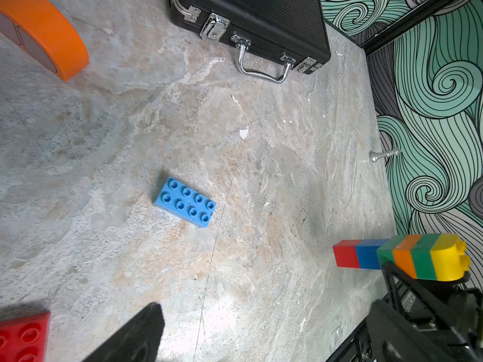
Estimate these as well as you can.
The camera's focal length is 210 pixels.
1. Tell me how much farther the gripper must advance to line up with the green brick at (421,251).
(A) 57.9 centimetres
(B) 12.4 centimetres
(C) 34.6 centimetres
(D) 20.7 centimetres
(B) 12.4 centimetres
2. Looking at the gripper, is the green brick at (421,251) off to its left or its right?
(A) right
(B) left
(A) right
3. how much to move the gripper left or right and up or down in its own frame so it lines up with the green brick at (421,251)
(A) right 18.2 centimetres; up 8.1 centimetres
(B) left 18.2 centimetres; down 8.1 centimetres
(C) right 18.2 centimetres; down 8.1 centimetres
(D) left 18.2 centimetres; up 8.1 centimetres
(C) right 18.2 centimetres; down 8.1 centimetres
